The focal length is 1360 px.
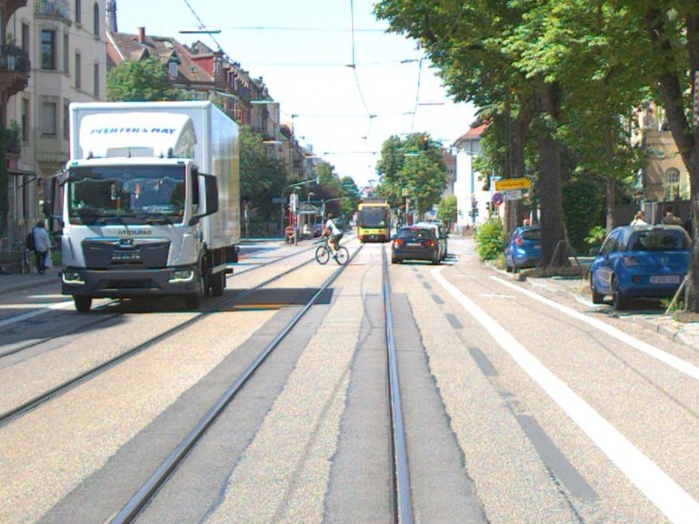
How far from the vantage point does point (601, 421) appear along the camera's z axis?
10222mm

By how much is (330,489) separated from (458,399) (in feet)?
12.4

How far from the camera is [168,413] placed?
35.3 feet

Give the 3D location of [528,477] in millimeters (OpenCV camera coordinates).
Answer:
(1054, 1212, 7991)

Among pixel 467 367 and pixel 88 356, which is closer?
pixel 467 367

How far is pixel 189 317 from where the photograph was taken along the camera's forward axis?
21769 mm

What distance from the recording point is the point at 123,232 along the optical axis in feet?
77.1

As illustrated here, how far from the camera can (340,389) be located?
1223 cm

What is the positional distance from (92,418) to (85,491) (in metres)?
2.88

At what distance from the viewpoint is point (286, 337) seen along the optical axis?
1765 centimetres

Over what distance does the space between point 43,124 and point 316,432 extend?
6024 cm

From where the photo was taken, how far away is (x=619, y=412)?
10.7 meters

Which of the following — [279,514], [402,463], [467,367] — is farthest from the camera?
[467,367]

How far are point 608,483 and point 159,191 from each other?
1804 cm

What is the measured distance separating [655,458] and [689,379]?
4.72 metres

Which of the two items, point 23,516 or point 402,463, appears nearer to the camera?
point 23,516

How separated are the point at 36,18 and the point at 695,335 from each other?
178ft

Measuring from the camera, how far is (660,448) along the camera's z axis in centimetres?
910

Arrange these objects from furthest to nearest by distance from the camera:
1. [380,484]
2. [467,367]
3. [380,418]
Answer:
[467,367] > [380,418] > [380,484]

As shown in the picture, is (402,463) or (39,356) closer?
(402,463)

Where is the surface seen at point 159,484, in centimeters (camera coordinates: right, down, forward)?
(-110, 123, 799)

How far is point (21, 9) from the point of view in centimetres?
6498

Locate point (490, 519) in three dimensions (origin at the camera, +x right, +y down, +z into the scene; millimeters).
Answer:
(704, 1224, 6780)
